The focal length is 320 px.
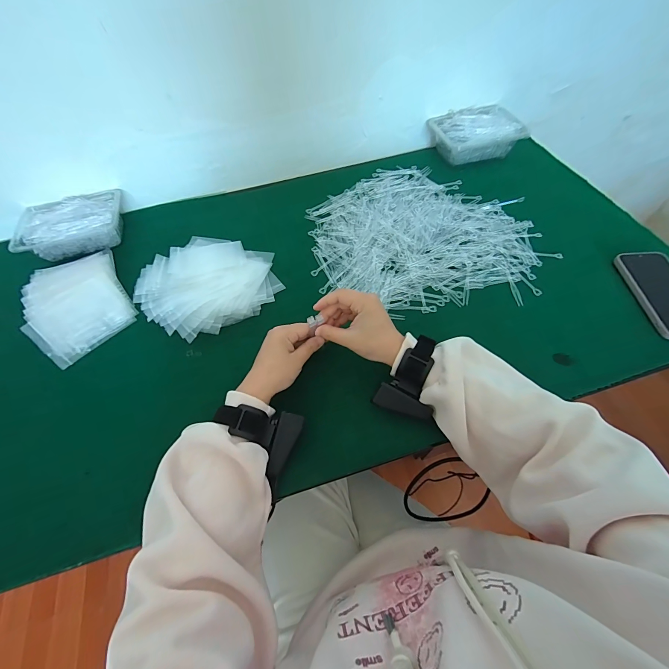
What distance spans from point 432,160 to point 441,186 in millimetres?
111

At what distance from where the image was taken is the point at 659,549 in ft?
0.719

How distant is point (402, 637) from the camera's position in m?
0.259

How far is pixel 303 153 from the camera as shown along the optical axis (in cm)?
67.5

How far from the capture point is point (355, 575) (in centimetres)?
42.0

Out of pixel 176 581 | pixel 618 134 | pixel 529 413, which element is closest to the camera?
pixel 176 581

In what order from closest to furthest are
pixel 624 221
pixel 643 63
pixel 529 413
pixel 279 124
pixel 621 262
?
pixel 529 413, pixel 621 262, pixel 624 221, pixel 279 124, pixel 643 63

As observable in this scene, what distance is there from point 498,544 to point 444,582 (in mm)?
109

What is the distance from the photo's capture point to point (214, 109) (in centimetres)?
62.1

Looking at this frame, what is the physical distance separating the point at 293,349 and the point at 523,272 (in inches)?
15.54

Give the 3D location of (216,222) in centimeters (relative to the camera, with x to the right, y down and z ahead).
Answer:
(-23.2, -22.0, 62.7)

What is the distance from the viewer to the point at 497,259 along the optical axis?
20.90 inches

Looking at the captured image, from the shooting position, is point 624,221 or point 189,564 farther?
point 624,221

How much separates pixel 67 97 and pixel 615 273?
3.275 ft

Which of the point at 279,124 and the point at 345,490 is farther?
the point at 279,124

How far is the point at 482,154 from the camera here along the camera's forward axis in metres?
0.658

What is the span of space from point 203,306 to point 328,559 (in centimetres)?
42.8

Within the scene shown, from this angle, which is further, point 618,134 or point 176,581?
point 618,134

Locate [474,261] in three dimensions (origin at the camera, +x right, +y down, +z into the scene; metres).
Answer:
(0.234, -0.122, 0.531)

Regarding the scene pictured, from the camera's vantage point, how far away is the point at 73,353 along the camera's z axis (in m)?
0.477

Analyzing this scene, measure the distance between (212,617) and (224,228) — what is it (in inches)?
22.52

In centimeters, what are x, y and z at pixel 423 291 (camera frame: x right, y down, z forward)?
(14.2, -6.8, 50.8)

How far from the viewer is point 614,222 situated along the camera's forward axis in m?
0.548
